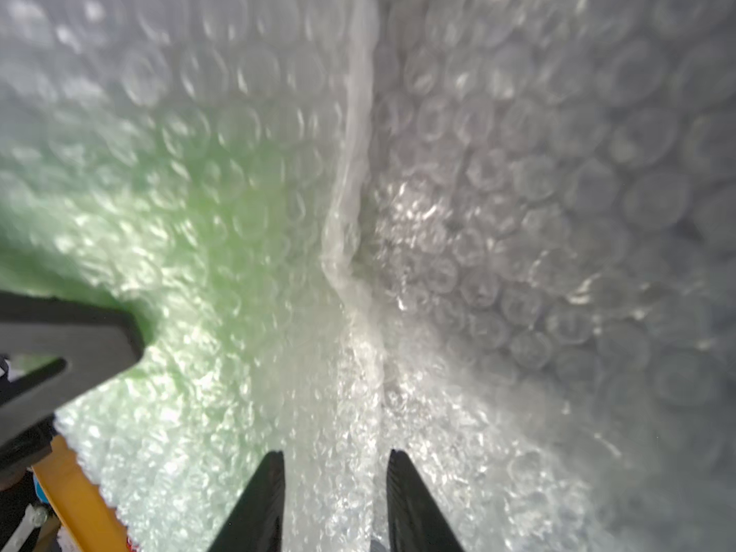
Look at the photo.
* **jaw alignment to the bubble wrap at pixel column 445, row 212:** right 28mm; up 61mm
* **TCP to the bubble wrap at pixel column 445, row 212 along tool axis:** 26mm
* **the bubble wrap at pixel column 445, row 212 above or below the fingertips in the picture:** above
